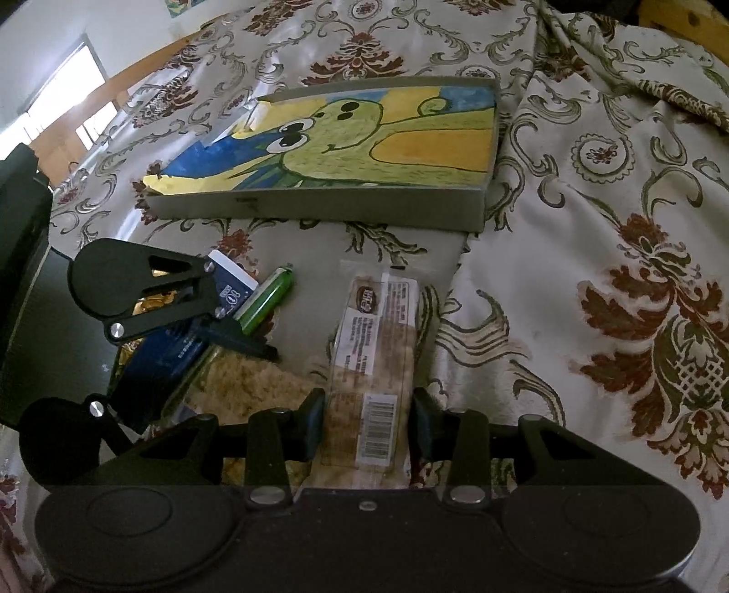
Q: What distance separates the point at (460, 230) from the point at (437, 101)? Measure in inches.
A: 9.0
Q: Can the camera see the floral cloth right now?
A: yes
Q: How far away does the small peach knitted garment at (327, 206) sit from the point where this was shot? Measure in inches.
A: small peach knitted garment not found
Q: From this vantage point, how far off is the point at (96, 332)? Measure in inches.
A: 4.7
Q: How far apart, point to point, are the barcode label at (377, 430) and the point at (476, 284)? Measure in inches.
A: 4.1
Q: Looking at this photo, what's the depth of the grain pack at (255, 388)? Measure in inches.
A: 7.1
